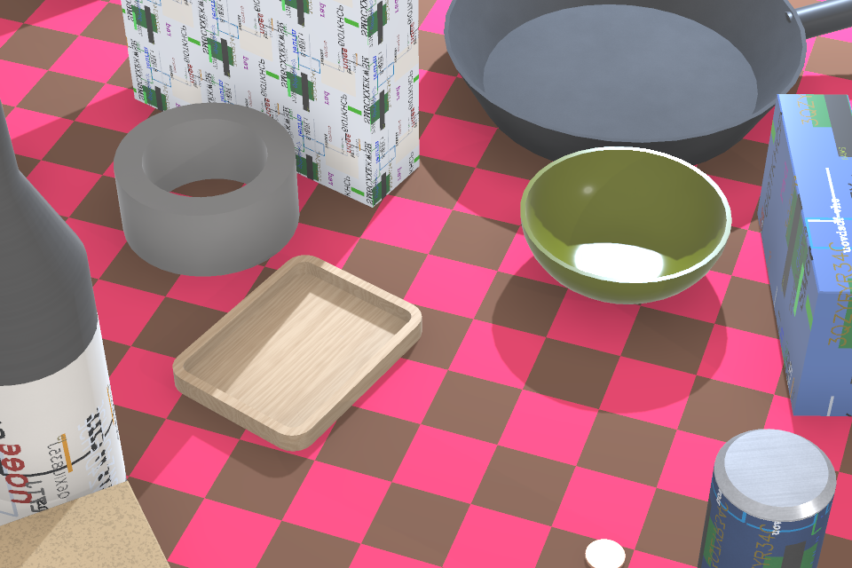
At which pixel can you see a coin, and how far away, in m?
(604, 554), 0.900 m

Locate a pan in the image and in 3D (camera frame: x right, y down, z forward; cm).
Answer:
(633, 68), at (14.2, -14.8, 120.7)

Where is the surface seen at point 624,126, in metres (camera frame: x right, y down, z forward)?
(0.131, -0.104, 1.160)

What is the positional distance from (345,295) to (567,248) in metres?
0.139

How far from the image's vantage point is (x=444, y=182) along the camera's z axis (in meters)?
1.124

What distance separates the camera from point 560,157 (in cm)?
112.7

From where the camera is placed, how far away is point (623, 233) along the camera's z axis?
108.0 cm

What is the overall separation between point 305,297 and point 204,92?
0.180 m

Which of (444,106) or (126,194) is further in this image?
(444,106)

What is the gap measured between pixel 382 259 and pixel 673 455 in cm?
22.6

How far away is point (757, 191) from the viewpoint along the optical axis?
3.663 feet

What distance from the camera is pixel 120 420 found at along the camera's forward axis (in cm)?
97.2

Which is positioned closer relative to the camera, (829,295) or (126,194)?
(829,295)

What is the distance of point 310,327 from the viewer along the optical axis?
1022mm

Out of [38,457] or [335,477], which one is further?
[335,477]

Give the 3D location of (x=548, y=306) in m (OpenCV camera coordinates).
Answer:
(0.072, 0.013, 1.039)

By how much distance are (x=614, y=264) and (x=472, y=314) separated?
95 mm

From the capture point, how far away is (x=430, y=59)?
122.3cm

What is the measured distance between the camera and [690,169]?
1.066 metres
